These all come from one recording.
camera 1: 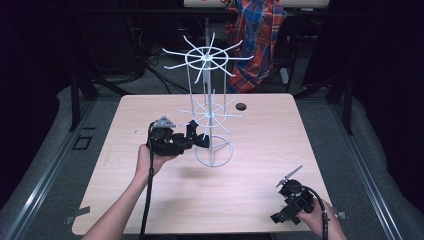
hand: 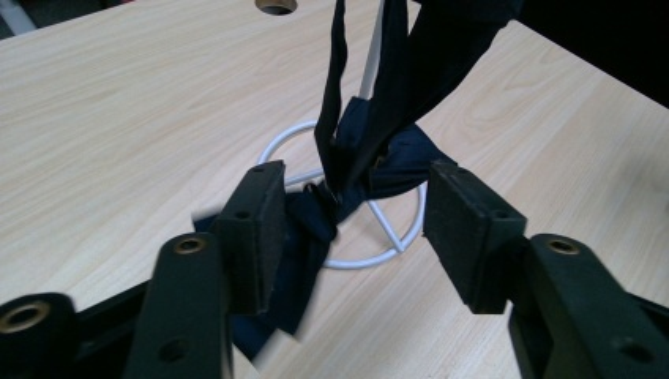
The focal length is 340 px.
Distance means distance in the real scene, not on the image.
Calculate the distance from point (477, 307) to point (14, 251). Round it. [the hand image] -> around 27 centimeters
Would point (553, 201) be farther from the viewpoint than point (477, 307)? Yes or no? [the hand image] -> yes
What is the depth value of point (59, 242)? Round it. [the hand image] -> around 22 centimeters
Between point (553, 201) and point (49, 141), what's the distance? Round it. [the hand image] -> around 42 centimeters
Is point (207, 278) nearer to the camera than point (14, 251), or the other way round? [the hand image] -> point (207, 278)
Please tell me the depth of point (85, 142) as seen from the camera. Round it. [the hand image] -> around 27 centimeters
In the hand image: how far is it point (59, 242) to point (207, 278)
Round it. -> around 22 centimeters
